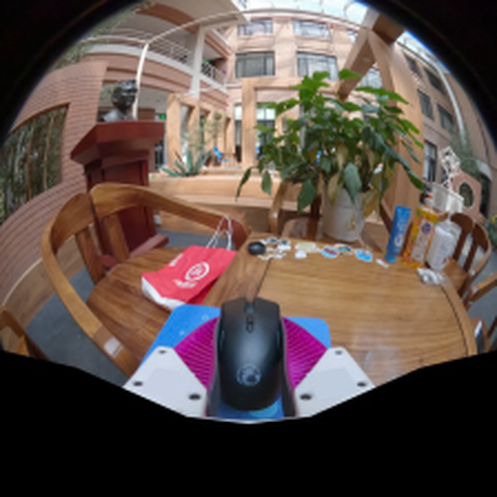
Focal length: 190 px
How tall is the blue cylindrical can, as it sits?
about 15.3 centimeters
